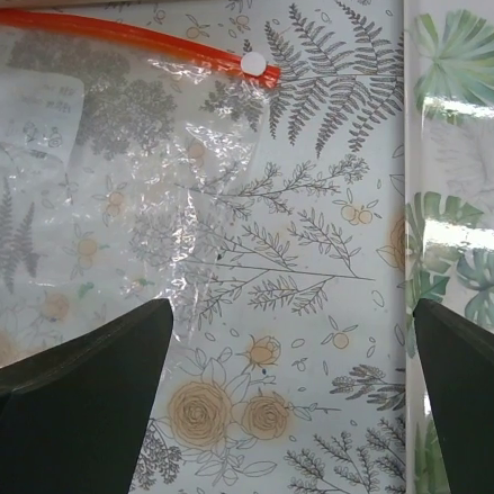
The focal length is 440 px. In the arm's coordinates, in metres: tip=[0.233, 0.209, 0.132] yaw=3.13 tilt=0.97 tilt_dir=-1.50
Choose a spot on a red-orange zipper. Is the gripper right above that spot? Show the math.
Red-orange zipper: at (206, 56)
Where the gripper would land: (317, 304)
Offset right in the image ≈ -0.071 m
Offset up in the image ≈ 0.159 m
Image right, in the arm's axes = (cos(yaw), sin(yaw)) = (cos(3.13), sin(3.13)) = (-1.000, 0.012)
Image up, in the arm's axes = (-sin(yaw), cos(yaw)) = (-0.012, -1.000)
Move = offset right * image right + offset up * image up = -0.071 * (-1.000, 0.012) + 0.159 * (-0.012, -1.000) = (0.069, -0.160) m
Goal = tip + move = (0.233, 0.209) + (0.069, -0.160) = (0.302, 0.049) m
Length of the move = sqrt(0.069^2 + (-0.160)^2) = 0.174 m
Lined up (within 0.02 m)? 0.174 >= 0.02, so no
